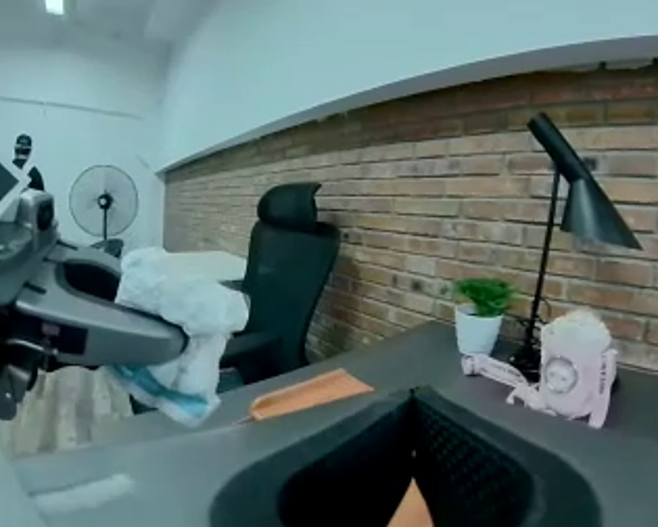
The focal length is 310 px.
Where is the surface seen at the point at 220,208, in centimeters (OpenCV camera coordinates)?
(-79.6, -38.9, 231.9)

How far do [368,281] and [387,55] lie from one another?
2.444 feet

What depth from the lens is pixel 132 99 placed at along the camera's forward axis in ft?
12.126

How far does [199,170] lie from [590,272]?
2.905 metres

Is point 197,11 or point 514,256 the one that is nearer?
point 514,256

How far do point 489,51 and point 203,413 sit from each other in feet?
2.650

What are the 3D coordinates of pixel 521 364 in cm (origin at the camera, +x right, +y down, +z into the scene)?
(36.9, 21.2, 54.2)

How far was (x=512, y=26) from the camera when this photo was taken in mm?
508

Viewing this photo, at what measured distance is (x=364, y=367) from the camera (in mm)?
636

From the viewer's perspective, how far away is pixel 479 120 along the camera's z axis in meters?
0.737

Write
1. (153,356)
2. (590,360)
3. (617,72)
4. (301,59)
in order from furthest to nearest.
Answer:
(301,59) → (617,72) → (590,360) → (153,356)

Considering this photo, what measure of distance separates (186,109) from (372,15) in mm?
2376

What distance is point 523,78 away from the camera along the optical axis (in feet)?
2.042

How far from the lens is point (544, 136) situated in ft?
1.555

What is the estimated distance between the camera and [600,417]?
12.72 inches

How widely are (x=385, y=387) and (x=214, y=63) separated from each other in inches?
97.85

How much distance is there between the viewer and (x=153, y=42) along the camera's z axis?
11.955ft

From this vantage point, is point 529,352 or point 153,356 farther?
point 529,352

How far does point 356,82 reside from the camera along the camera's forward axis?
3.021 ft

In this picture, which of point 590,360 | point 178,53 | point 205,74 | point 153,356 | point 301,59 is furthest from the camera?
point 178,53

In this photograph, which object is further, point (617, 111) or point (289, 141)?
point (289, 141)

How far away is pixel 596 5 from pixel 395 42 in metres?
0.552

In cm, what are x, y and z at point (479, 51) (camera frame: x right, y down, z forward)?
(32.9, -49.7, 58.3)
